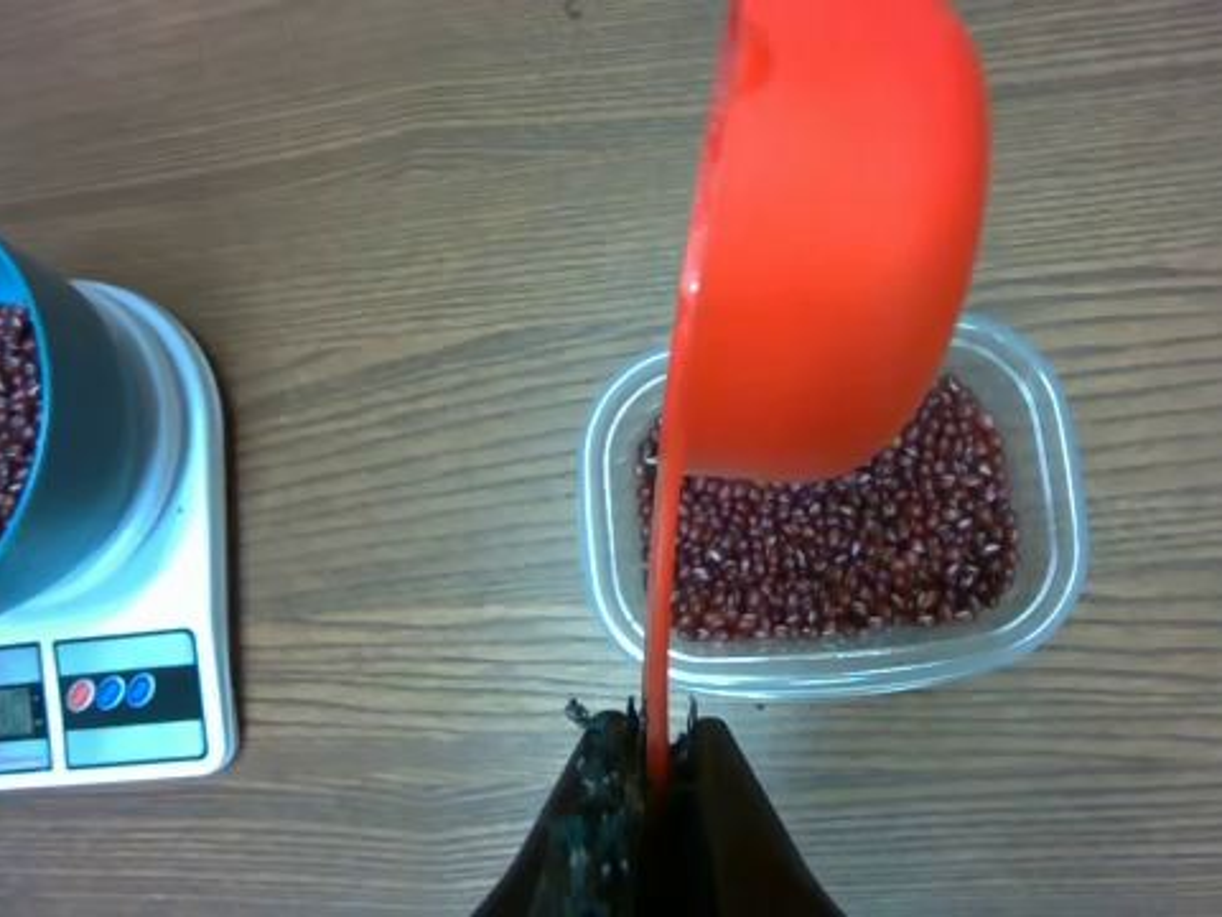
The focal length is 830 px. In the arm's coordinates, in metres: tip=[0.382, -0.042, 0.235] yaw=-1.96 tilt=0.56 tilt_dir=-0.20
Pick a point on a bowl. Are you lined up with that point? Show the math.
Bowl: pixel (899, 661)
Where the gripper would land: (752, 623)
Offset right in the picture: about 0.047 m
Offset up in the picture: about -0.009 m
Picture right, in the arm's axes = (cos(yaw), sin(yaw)) = (cos(-1.96), sin(-1.96)) = (-0.379, -0.925)
Picture up, in the arm's axes = (-sin(yaw), cos(yaw)) = (0.925, -0.379)
Move = offset right * picture right + offset up * picture up = 0.047 * (-0.379, -0.925) + (-0.009) * (0.925, -0.379) = (-0.026, -0.040) m
Goal = tip + move = (0.382, -0.042) + (-0.026, -0.040) = (0.356, -0.082) m
Distance to move = sqrt((-0.026)^2 + (-0.040)^2) = 0.048 m
Lined up (within 0.02 m)? 0.048 >= 0.02, so no
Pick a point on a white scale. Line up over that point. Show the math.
White scale: pixel (67, 696)
Where the gripper would land: (752, 623)
Offset right in the picture: about -0.295 m
Offset up in the picture: about -0.038 m
Picture right, in the arm's axes = (cos(yaw), sin(yaw)) = (cos(-1.96), sin(-1.96)) = (-0.379, -0.925)
Picture up, in the arm's axes = (-sin(yaw), cos(yaw)) = (0.925, -0.379)
Move = offset right * picture right + offset up * picture up = -0.295 * (-0.379, -0.925) + (-0.038) * (0.925, -0.379) = (0.077, 0.287) m
Goal = tip + move = (0.382, -0.042) + (0.077, 0.287) = (0.459, 0.245) m
Distance to move = sqrt(0.077^2 + 0.287^2) = 0.297 m
Lined up before moving (within 0.02 m)? 0.297 >= 0.02, so no
